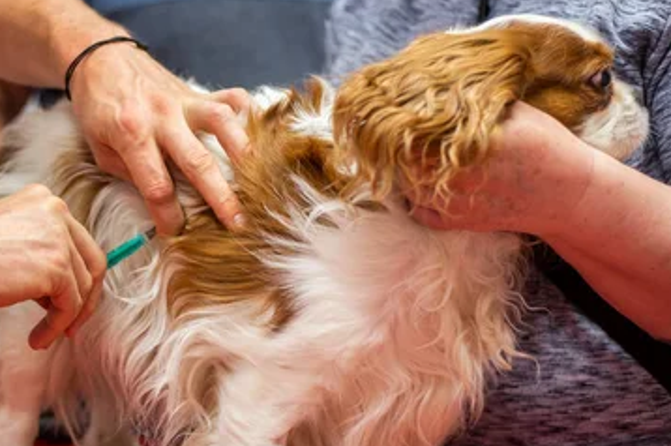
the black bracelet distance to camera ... 4.9 ft
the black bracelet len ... 0.2 ft
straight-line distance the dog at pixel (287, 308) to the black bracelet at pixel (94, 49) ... 0.9 ft
